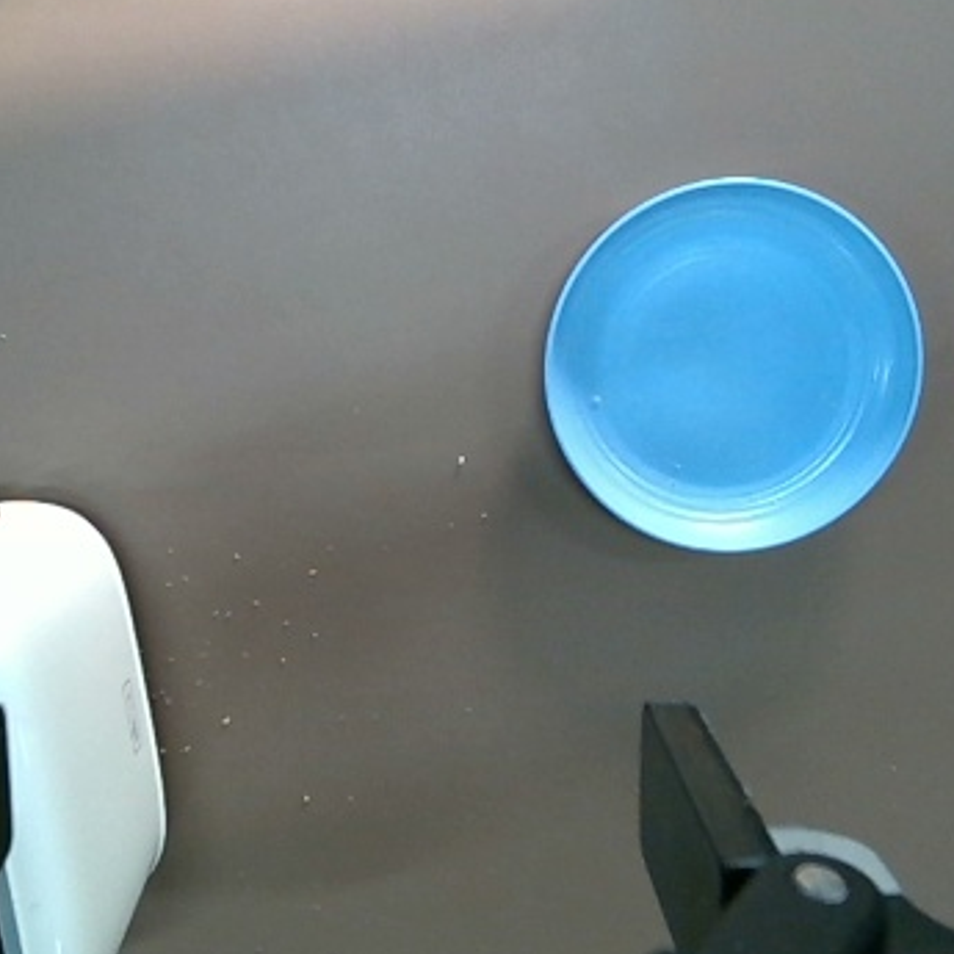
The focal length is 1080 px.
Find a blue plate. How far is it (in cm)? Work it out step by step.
Location: (734, 366)
Opposite edges: (597, 501), (867, 231)
Span in the image = sqrt((867 - 597)^2 + (501 - 231)^2) = 382 px
True span: about 19.8 cm
Distance = focal length * true span / span in the image = 1080 * 19.8 / 382 = 56.0 cm
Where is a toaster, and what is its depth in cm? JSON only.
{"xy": [31, 673], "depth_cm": 44.9}
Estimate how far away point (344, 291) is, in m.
0.579
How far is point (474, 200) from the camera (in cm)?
57.5
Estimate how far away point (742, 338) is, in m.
0.575
